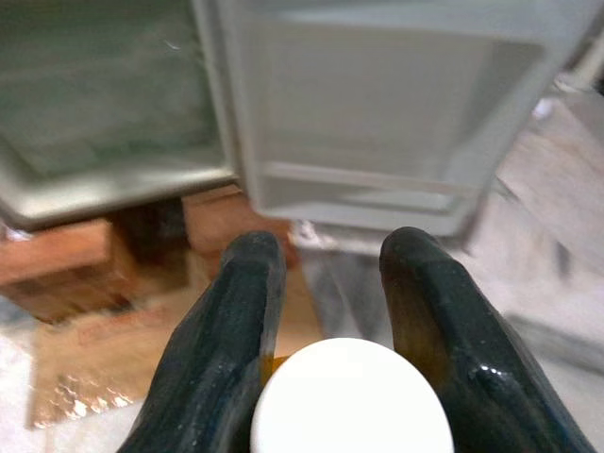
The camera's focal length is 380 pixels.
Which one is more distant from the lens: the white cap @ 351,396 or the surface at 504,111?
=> the surface at 504,111
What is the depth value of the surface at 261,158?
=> 56.6 cm
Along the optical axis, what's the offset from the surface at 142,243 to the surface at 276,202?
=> -29.3 cm
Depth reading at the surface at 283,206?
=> 65.2 cm
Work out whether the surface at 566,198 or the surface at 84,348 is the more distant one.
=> the surface at 566,198
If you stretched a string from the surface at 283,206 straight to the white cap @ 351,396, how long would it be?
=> 59.9 cm
